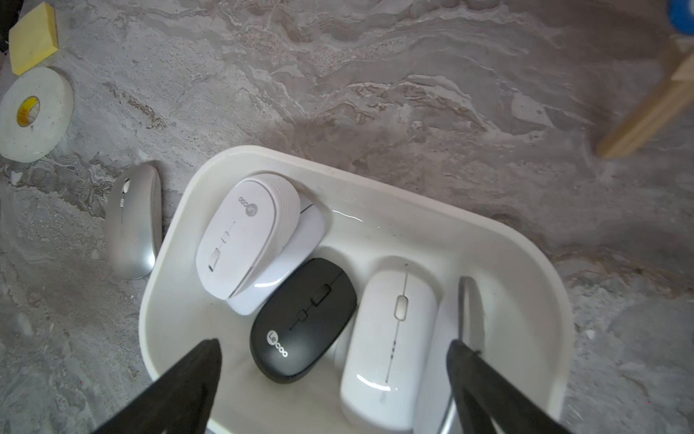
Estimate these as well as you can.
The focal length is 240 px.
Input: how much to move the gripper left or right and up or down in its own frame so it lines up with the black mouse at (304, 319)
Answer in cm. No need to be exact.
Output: You'd move 2 centimetres left and 6 centimetres down.
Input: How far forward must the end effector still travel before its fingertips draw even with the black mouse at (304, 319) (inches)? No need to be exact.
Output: Around 3 inches forward.
